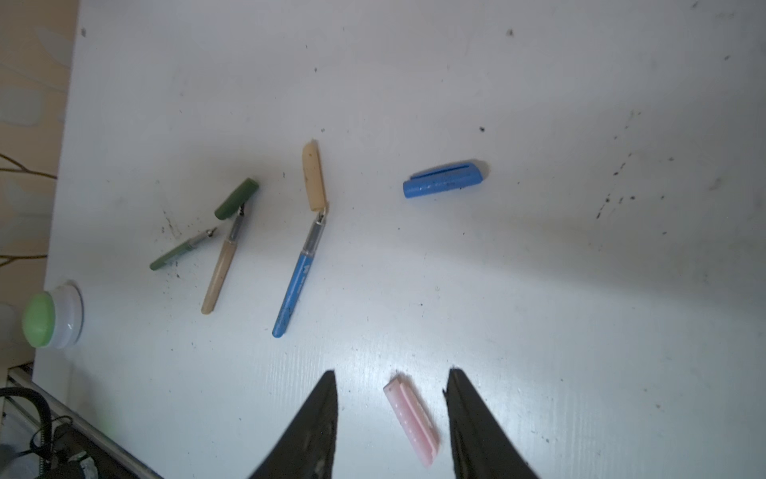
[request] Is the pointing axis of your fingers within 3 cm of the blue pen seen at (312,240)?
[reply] No.
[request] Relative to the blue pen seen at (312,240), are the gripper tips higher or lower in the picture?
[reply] The gripper tips are lower in the picture.
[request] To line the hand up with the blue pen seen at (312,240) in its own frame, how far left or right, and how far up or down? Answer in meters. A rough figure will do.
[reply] To line the gripper up with the blue pen seen at (312,240) in its own frame, it should move 0.07 m to the left and 0.03 m down.
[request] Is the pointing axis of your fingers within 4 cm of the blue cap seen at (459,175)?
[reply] No.
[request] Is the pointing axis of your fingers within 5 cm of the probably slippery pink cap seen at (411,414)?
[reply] No.
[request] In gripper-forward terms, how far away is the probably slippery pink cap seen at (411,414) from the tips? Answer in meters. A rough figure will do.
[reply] The probably slippery pink cap seen at (411,414): 0.06 m.
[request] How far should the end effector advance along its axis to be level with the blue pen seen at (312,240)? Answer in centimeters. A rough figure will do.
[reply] Approximately 15 cm.
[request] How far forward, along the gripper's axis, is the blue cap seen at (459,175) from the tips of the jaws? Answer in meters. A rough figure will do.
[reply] 0.13 m or so.
